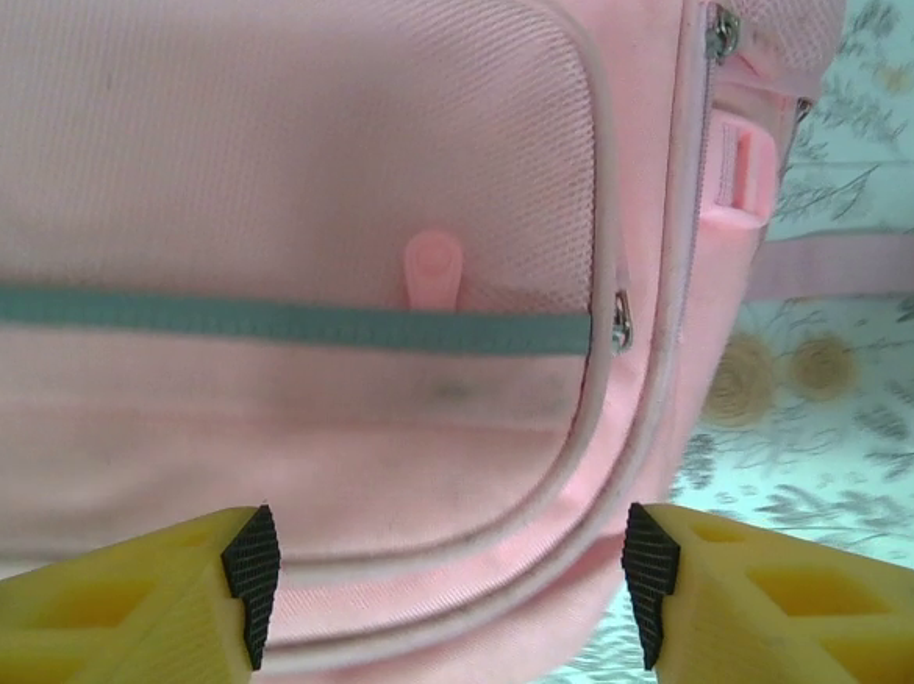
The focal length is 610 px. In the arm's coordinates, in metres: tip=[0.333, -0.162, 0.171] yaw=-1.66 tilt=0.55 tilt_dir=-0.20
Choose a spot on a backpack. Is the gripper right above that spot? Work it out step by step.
Backpack: pixel (369, 239)
Going straight down, the gripper lands at: (440, 483)
Offset right in the image ≈ -0.016 m
Offset up in the image ≈ 0.056 m
Image right, in the arm's axes = (cos(yaw), sin(yaw)) = (cos(-1.66), sin(-1.66)) = (-0.089, -0.996)
Image up, in the arm's axes = (-sin(yaw), cos(yaw)) = (0.996, -0.089)
Move = offset right · image right + offset up · image up = -0.016 · (-0.089, -0.996) + 0.056 · (0.996, -0.089) = (0.057, 0.011) m
New position = tip + move = (0.333, -0.162) + (0.057, 0.011) = (0.390, -0.151) m
Distance to move = √(0.057² + 0.011²) = 0.058 m
Lined up (within 0.02 m)? 0.058 ≥ 0.02, so no
